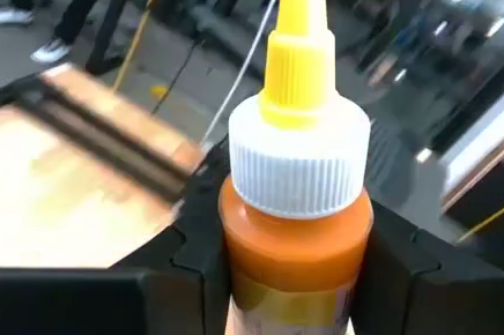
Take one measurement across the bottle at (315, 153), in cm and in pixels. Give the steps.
True size ≈ 2.7 cm
Edges: (230, 153), (365, 153)
Apparent size = 365 - 230 = 135 px
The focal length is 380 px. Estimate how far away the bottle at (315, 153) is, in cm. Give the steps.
Distance = focal length × true size / apparent size = 380 × 2.7 / 135 = 7.6 cm
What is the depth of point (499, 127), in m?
2.954
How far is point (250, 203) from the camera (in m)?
0.077
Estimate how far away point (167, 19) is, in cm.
288.4
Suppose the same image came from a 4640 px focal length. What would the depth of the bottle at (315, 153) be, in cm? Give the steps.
Distance = focal length × true size / apparent size = 4640 × 2.7 / 135 = 92.8 cm
